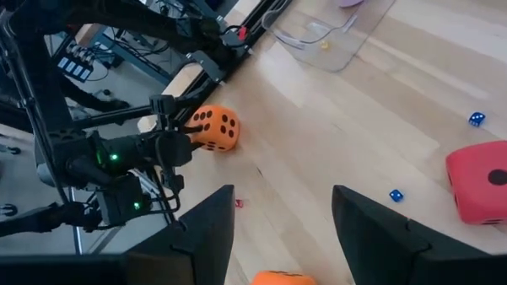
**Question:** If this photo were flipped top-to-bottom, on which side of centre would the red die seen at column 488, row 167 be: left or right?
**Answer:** Right

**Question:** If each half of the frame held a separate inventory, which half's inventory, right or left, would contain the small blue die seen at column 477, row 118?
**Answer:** Right

